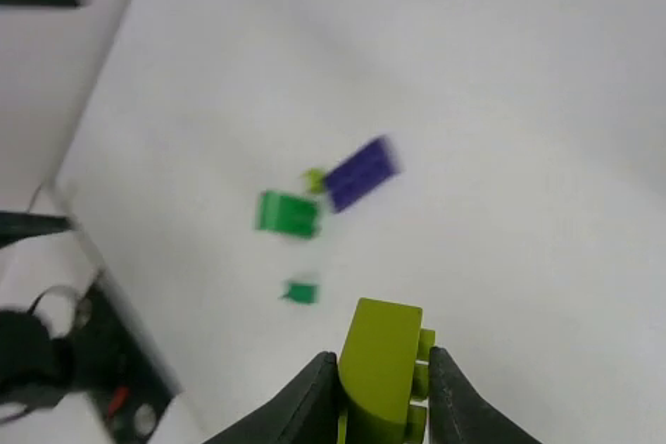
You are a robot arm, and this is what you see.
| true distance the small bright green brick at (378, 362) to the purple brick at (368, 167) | 30.3cm |
